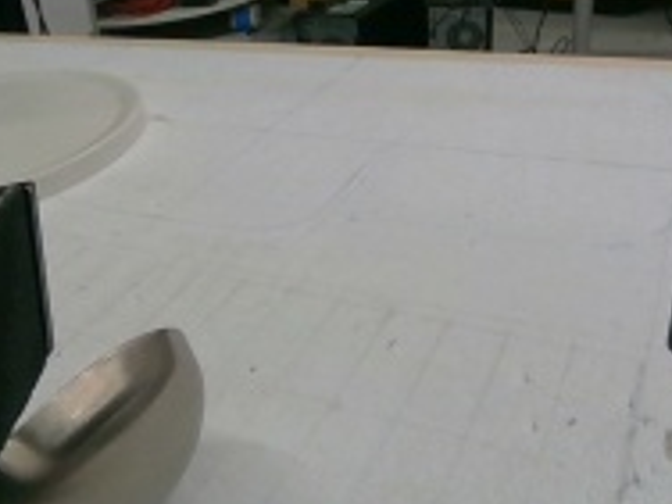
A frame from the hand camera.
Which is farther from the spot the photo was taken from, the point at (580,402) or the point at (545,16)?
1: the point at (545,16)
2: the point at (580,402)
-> 1
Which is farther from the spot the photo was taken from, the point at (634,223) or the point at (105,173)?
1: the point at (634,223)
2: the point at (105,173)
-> 2
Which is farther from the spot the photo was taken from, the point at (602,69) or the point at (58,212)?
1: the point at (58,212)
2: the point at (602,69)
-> 2
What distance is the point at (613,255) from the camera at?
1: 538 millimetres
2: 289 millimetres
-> 2
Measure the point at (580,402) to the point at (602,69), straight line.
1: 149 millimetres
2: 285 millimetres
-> 2
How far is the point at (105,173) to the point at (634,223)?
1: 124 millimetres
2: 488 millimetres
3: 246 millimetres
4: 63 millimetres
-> 3
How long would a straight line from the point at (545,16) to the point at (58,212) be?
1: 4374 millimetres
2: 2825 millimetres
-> 2
